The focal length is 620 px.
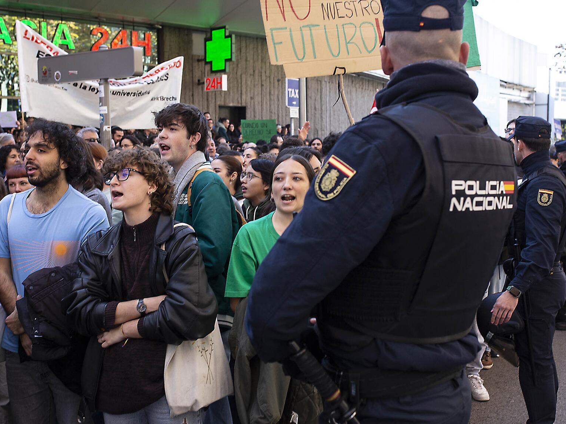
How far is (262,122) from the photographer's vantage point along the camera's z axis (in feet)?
40.5

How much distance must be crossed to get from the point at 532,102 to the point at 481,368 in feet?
94.9

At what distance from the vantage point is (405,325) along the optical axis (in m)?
1.83

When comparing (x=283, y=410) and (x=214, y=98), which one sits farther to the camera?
(x=214, y=98)

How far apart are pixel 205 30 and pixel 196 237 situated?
16.9 metres

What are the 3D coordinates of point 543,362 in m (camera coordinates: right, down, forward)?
(1.71, 0.99, 4.01)

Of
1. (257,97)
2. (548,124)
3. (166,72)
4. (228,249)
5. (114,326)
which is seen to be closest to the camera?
(114,326)

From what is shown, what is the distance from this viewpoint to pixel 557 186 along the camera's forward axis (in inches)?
165

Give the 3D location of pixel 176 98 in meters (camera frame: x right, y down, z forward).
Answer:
(-1.67, -1.78, 9.71)

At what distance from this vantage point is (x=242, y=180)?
17.2ft

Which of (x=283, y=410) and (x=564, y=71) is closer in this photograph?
(x=283, y=410)

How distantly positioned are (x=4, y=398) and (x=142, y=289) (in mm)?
1495

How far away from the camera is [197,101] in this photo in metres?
19.3

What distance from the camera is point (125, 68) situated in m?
5.27

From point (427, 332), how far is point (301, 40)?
3587mm

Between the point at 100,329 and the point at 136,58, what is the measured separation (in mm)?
2869

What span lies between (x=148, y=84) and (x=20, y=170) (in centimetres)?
487

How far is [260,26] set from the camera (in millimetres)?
19109

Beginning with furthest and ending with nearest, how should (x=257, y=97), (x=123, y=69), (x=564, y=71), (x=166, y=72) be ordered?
(x=564, y=71)
(x=257, y=97)
(x=166, y=72)
(x=123, y=69)

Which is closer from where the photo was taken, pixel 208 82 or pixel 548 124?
pixel 548 124

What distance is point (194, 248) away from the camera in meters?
3.08

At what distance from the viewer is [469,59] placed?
213 inches

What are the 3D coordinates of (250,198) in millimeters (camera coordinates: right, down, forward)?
(-266, -111, 5140)
